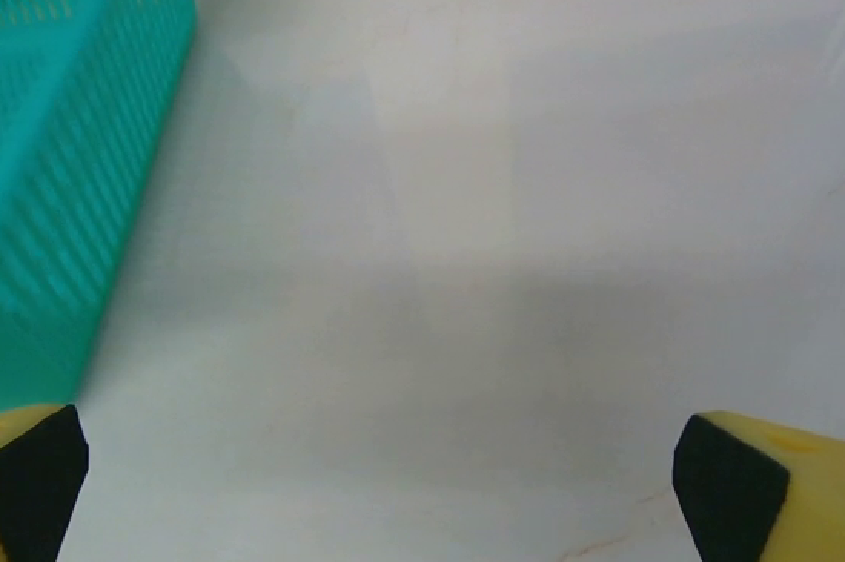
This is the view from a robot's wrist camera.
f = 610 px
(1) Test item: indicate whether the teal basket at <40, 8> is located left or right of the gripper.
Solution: Left
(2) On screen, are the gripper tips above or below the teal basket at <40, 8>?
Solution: Below
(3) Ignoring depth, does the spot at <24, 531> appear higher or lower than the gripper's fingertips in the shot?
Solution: Lower
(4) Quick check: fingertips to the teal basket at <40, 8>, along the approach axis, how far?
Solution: 0.360 metres
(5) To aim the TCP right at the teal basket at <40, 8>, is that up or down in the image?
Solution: Up
